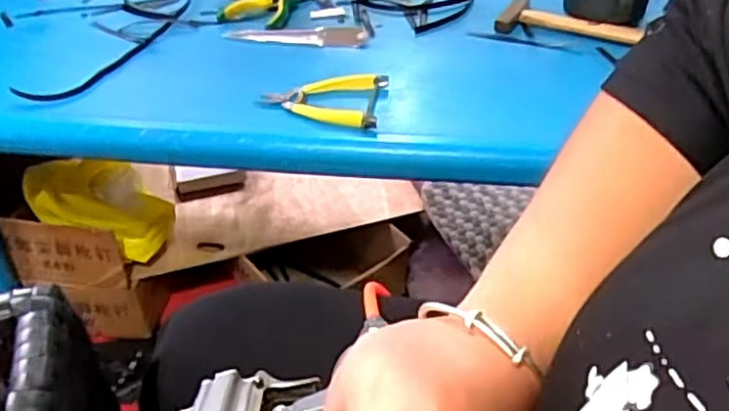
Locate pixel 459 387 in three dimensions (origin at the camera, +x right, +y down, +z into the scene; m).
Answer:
(0.037, 0.069, 0.256)

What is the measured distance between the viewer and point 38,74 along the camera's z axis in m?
0.76

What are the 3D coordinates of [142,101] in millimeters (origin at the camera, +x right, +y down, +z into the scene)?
(-245, -115, 715)

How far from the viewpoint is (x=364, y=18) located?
85.6 centimetres

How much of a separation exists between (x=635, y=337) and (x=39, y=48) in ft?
2.70

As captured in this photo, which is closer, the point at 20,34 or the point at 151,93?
the point at 151,93

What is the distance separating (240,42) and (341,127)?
25.5 centimetres

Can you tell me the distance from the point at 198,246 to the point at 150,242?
0.291ft

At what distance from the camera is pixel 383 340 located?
0.28m

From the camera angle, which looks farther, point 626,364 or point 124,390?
point 124,390

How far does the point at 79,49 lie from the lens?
82.7 cm

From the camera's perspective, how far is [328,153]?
652 millimetres

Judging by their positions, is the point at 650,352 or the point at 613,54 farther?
the point at 613,54

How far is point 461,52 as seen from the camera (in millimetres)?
802

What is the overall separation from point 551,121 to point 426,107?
0.13 metres

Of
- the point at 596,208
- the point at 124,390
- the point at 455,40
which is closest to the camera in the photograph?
the point at 596,208

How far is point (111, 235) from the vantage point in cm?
97.3

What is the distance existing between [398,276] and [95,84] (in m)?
0.58

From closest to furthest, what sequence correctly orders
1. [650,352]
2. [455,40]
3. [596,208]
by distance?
[650,352] < [596,208] < [455,40]

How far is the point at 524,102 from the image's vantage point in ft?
2.26

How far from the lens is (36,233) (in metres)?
0.97

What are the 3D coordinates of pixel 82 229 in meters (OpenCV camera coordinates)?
(-0.411, 0.034, 0.953)

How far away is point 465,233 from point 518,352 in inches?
32.15
